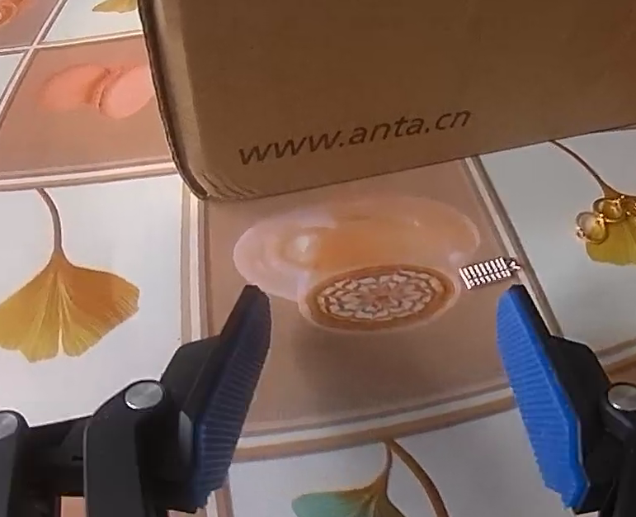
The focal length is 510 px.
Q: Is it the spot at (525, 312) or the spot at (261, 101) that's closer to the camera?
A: the spot at (525, 312)
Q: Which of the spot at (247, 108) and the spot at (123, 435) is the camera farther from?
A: the spot at (247, 108)
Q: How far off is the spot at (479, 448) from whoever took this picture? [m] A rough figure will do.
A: 0.12 meters
